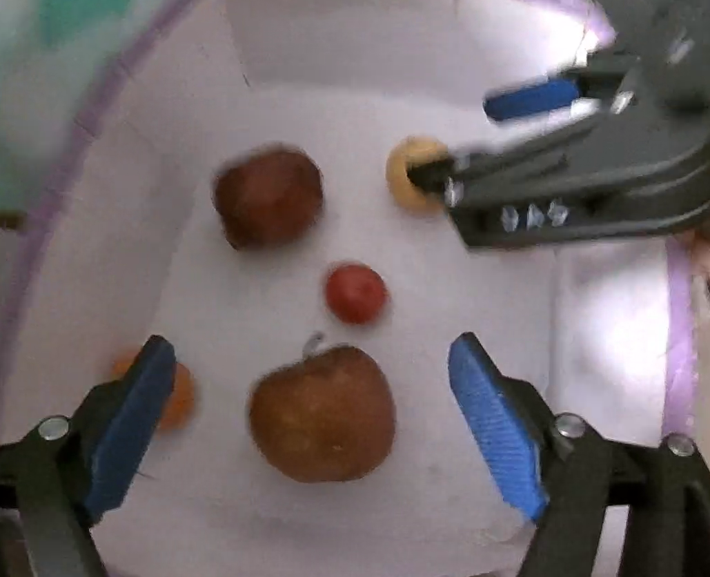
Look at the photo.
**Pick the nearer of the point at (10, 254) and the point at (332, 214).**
The point at (10, 254).

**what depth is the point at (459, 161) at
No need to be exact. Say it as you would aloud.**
Fifteen centimetres.

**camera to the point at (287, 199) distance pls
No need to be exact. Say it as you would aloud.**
Twenty-two centimetres.

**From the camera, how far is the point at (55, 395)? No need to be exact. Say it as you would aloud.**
Fifteen centimetres.

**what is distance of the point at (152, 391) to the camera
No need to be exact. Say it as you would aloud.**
Nine centimetres.

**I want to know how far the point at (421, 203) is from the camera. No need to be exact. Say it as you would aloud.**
Twenty-five centimetres.

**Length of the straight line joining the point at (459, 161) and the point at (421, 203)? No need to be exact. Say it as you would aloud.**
Nine centimetres.

